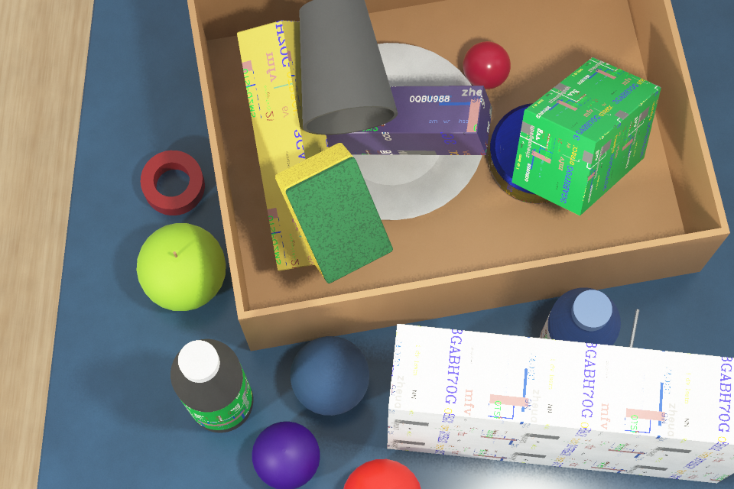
what is distance between the cup at pixel (342, 69) and the box at pixel (585, 135) ~0.20 meters.
Not the pixel distance, the real one: how far is the sponge at pixel (334, 212) from the ball at pixel (286, 455)? ~0.20 meters.
Which is closest to the camera between the box at pixel (585, 135) and the spot at pixel (233, 105)? The box at pixel (585, 135).
Tell me if the cup at pixel (342, 69) is beyond 0.6 meters from the camera. Yep.
Given 0.51 meters, is the sponge at pixel (334, 212) nearer the camera than that? Nope.
